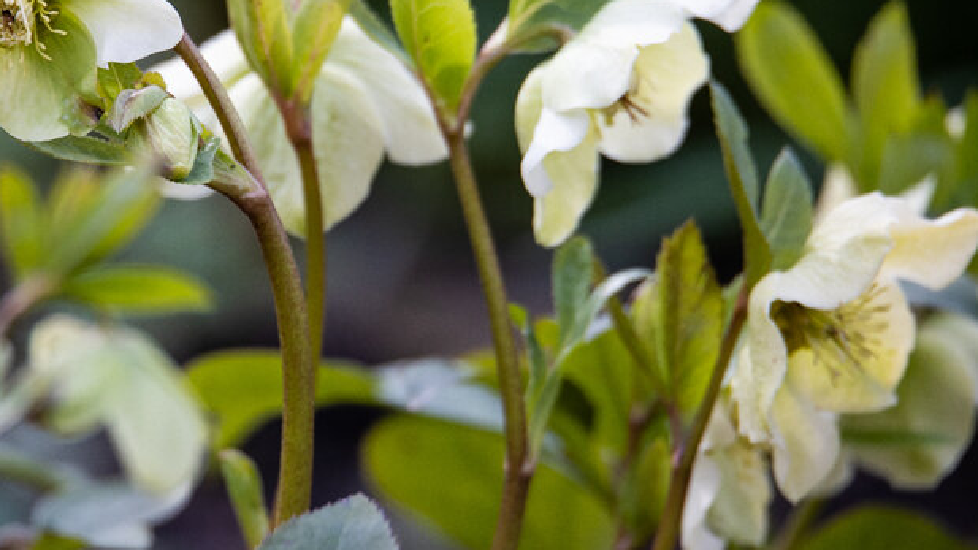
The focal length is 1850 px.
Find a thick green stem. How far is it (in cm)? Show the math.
Location: (281, 295)
Endpoints: (186, 34), (309, 504)
Size in the image = sqrt((309 - 186)**2 + (504 - 34)**2) = 486 px
Actual size ~ 9.1 cm
Distance = focal length * actual size / size in the image = 1850 * 9.1 / 486 = 34.6 cm
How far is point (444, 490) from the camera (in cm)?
54.7
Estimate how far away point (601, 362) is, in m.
0.454
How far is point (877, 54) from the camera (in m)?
0.522
